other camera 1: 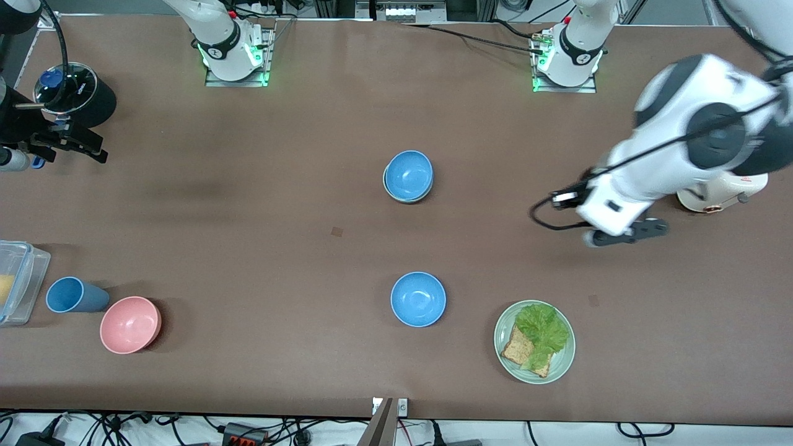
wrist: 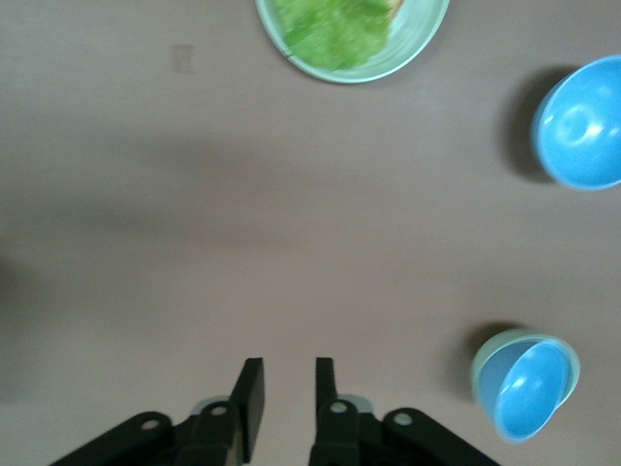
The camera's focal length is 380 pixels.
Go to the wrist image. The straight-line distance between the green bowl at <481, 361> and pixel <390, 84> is 0.364 m.
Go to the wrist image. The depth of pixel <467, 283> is 0.506 m.
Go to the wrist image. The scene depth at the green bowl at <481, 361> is 0.484 m.
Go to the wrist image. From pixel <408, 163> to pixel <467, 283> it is 0.184 m.
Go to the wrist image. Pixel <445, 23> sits 0.412 m from the camera.
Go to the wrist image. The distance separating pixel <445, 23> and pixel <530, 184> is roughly 0.218 m.
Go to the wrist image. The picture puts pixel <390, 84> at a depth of 0.430 m.
